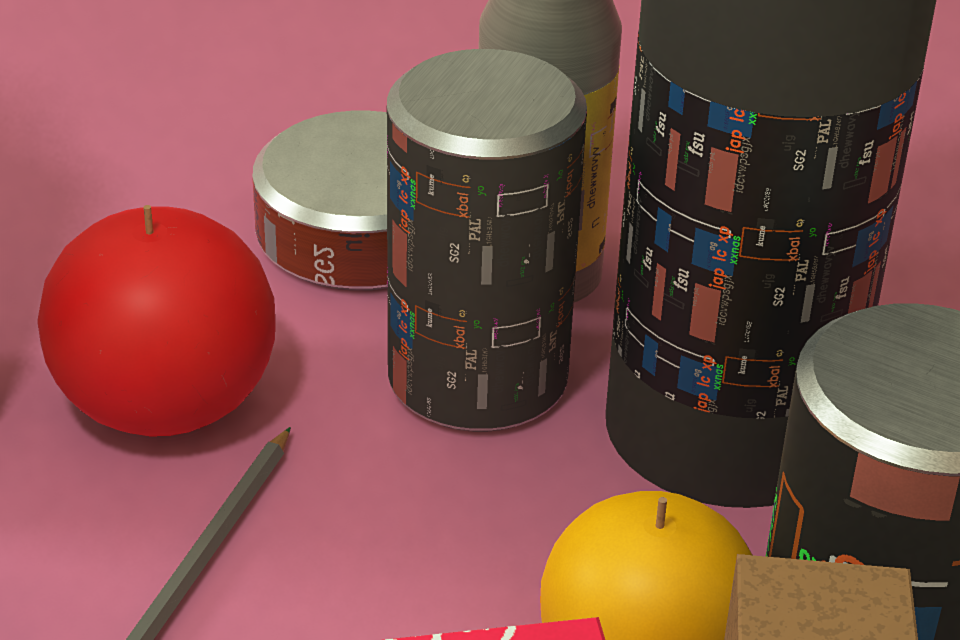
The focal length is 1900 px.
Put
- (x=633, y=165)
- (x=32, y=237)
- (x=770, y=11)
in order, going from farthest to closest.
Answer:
1. (x=32, y=237)
2. (x=633, y=165)
3. (x=770, y=11)

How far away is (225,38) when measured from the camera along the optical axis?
896 mm

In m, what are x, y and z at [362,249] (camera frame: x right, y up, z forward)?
(-0.045, 0.027, 0.724)

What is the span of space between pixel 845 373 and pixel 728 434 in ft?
0.34

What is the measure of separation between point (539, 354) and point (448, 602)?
98 millimetres

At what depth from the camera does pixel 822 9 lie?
53.3cm

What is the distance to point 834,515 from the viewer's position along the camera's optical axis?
20.90 inches

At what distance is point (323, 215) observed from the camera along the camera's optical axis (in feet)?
2.37

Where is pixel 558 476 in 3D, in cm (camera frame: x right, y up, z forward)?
(2.7, -5.4, 65.9)

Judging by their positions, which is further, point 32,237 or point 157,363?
point 32,237

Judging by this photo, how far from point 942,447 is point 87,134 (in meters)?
0.45

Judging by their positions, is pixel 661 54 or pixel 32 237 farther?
pixel 32 237

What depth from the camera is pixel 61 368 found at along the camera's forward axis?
63.7 centimetres

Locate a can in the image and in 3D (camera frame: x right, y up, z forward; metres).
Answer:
(482, 236), at (0.001, 0.027, 0.620)

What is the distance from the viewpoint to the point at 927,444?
509mm

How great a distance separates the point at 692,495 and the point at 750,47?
0.569 ft

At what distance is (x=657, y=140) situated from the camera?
0.58 meters

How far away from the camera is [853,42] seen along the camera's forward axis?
0.54 meters
